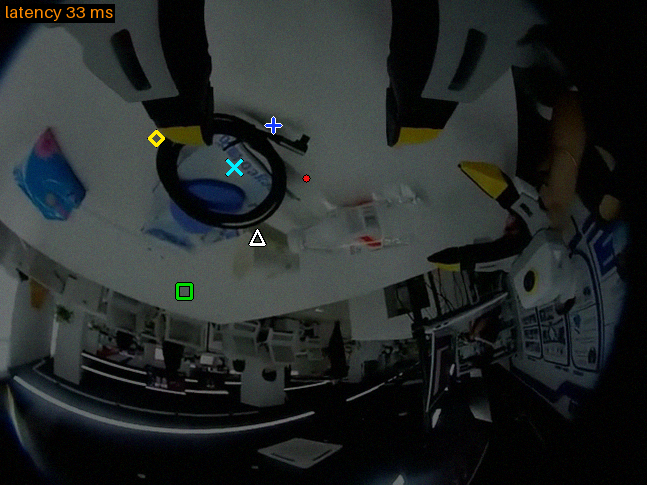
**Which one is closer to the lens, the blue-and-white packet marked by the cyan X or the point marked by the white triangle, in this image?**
the blue-and-white packet marked by the cyan X

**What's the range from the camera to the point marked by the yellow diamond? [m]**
0.168 m

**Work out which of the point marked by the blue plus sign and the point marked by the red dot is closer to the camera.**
the point marked by the blue plus sign

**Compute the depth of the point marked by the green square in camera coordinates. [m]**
0.560 m

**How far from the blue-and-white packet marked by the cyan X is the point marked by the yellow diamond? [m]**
0.095 m

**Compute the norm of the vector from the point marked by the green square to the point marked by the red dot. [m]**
0.532 m

